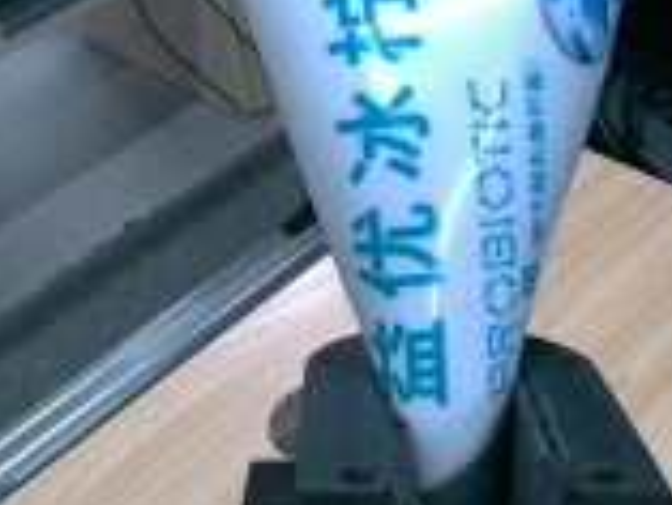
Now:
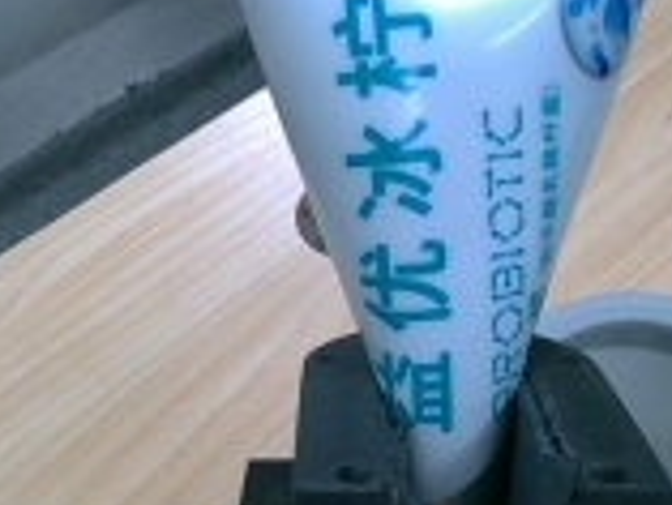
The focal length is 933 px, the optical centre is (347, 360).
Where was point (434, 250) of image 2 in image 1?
moved
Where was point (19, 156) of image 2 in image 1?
[29, 291]
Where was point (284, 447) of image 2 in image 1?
out of view
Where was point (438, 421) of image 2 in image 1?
moved
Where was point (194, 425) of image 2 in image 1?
out of view
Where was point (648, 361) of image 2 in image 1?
out of view
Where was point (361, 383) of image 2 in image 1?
on the gripper
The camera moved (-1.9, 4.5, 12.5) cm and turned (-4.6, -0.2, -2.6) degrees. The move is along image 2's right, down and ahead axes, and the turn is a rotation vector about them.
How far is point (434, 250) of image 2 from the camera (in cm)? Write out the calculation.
Same point in image 1: it moved, so can't triangulate
Depth by eye ≈ 8.0 cm
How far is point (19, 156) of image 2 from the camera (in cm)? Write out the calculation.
Same point in image 1: (29, 291)
Lens distortion: small
With the camera's turn undone = (29, 291) rotated by (4.6, 0.2, 2.6) degrees = (35, 201)
Disparity in y = 201 − 156 = 45 px
Pixels from centre = 201 − 360 = -159 px
Depth = (focal length × move down − pixels from centre × move ahead) / disparity = (933 × 4.5 − (-159) × 12.5) / 45 = (4198.5 − (-1987.5)) / 45 = 6186 / 45 = 137.5 cm
